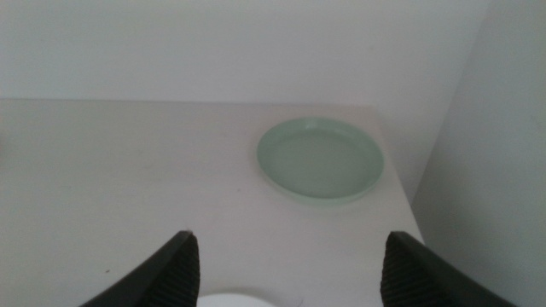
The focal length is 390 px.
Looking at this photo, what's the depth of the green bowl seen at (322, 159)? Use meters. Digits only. 0.586
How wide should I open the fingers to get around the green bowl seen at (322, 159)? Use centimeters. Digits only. 18.1
